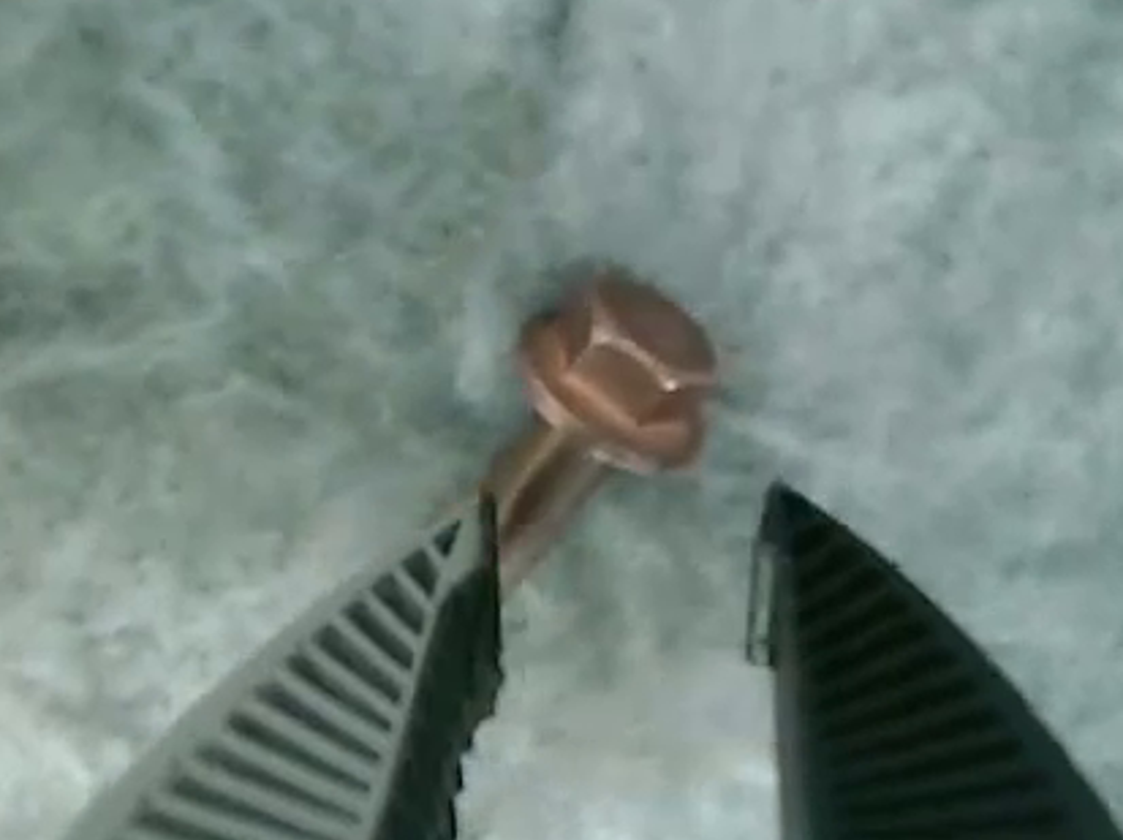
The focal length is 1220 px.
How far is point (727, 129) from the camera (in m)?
0.126
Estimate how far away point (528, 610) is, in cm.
14.9
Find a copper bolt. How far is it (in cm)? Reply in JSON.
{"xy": [615, 365], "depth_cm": 12.2}
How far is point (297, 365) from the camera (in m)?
0.137
